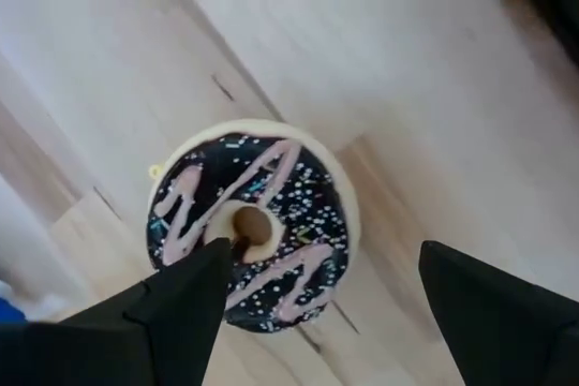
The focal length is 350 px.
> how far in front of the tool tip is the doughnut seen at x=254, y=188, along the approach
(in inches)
0.6 in
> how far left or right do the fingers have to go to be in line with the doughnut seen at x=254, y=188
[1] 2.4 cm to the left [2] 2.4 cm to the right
[1] 2.4 cm to the left
